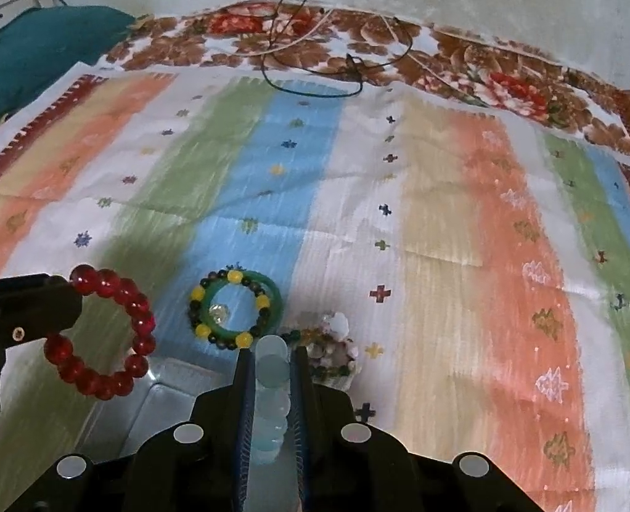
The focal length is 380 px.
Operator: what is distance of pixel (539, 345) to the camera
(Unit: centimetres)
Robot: 32.2 cm.
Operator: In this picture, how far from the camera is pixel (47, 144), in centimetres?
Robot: 51.0 cm.
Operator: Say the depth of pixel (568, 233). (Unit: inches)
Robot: 17.4 in.
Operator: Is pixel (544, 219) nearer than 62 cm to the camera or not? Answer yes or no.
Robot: Yes.
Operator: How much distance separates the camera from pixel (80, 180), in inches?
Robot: 17.5 in.
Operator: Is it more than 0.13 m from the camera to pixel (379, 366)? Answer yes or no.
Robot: Yes.
